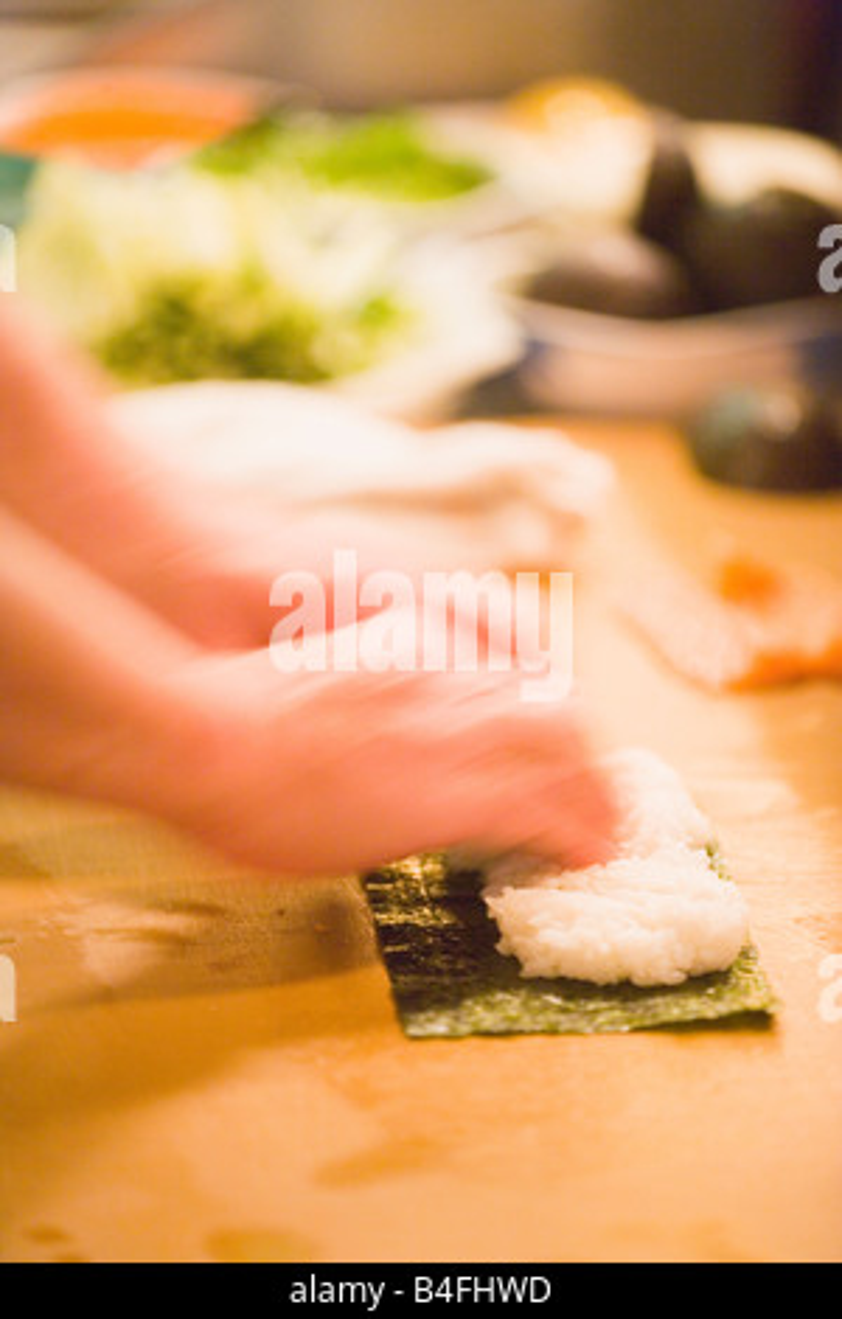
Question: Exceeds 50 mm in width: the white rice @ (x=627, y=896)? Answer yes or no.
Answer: yes

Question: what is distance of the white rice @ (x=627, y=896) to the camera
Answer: Roughly 69 cm from the viewpoint.

